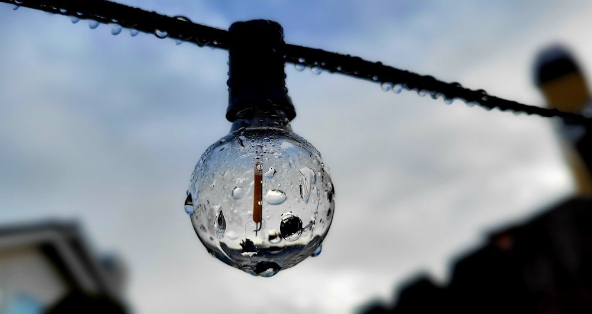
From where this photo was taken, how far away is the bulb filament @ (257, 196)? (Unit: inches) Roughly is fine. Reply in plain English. From the viewpoint of this photo, the bulb filament @ (257, 196) is 7 inches away.
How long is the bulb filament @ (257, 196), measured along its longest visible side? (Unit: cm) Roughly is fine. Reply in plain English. The length of the bulb filament @ (257, 196) is about 2 centimetres.
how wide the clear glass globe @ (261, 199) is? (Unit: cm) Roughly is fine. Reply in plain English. From the image, the width of the clear glass globe @ (261, 199) is estimated at 4 centimetres.
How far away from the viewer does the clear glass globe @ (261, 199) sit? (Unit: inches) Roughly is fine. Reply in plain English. In this image, the depth of the clear glass globe @ (261, 199) is roughly 7 inches.
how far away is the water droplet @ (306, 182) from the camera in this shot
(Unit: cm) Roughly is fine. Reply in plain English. The water droplet @ (306, 182) has a depth from the camera of 17 centimetres.
